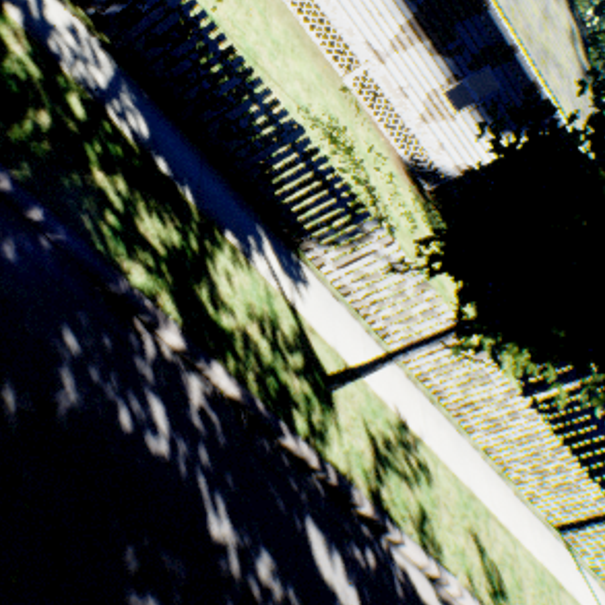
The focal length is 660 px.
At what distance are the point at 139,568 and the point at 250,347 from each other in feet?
9.79

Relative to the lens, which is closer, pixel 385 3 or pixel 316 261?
pixel 316 261

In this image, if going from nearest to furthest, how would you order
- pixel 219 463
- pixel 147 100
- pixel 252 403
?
pixel 219 463 < pixel 252 403 < pixel 147 100

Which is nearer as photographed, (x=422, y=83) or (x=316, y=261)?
(x=316, y=261)

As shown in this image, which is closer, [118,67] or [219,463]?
[219,463]

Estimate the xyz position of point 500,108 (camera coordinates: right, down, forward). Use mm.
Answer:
(5808, -5886, 20209)

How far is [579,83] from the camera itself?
701cm

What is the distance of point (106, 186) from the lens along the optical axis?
21.1 ft

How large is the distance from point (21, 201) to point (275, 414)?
3.72 m

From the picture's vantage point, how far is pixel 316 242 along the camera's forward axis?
34.1 feet

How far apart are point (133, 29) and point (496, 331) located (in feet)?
18.1

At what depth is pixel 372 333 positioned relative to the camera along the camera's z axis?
11.5m

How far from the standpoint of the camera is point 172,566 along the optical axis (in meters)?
5.55

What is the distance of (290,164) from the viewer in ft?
30.6

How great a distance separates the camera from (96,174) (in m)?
6.36

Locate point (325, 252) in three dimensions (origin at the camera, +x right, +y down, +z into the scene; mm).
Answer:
(339, -911, 11575)

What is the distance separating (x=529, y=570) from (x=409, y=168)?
12.2 meters

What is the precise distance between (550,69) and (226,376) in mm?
15856

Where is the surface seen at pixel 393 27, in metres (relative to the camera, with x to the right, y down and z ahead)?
(2.58, -7.75, 18.15)

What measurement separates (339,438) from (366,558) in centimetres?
126

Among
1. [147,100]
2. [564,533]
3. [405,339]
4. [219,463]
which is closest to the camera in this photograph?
[219,463]

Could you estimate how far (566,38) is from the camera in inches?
834

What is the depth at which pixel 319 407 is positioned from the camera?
8672 millimetres
